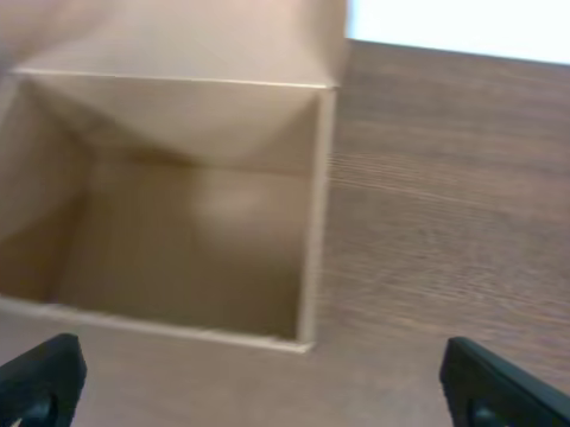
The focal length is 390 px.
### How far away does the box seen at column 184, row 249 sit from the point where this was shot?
282 mm

